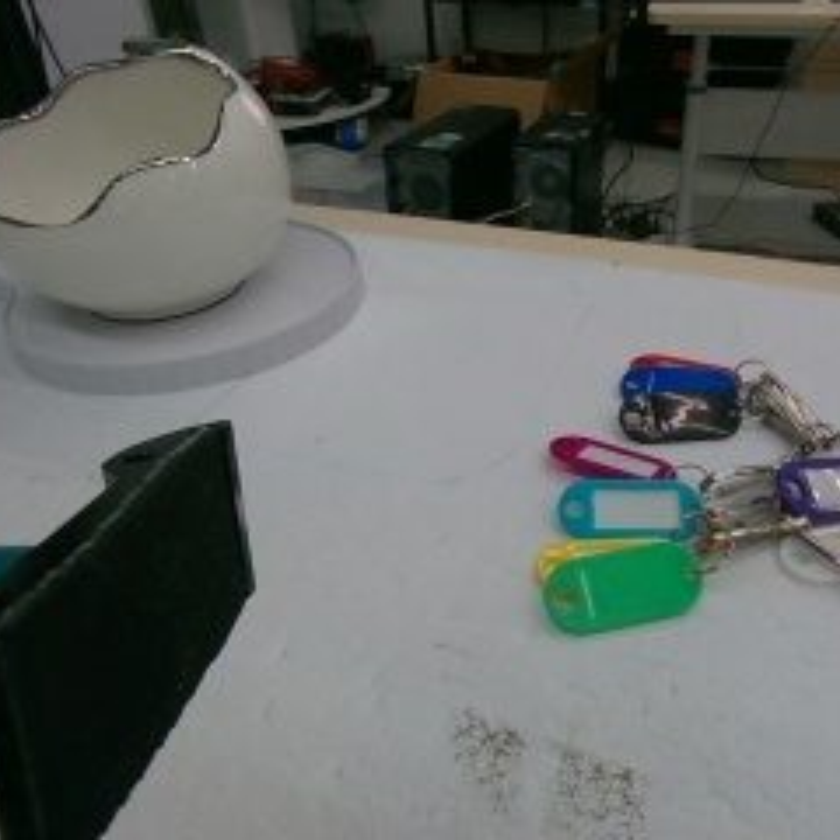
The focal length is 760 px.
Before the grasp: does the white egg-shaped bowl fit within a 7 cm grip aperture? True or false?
false

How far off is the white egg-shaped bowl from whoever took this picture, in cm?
28.5 cm

